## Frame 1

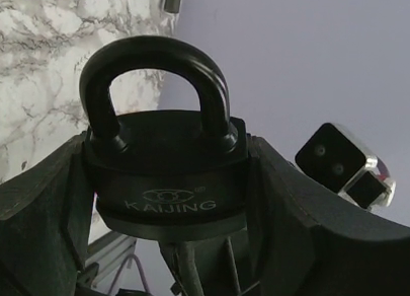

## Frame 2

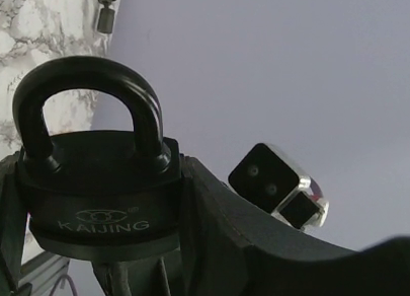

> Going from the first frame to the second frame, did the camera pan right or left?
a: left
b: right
b
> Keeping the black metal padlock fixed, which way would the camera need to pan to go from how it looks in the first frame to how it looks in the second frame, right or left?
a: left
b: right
b
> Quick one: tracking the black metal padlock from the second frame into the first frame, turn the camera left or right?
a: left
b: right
b
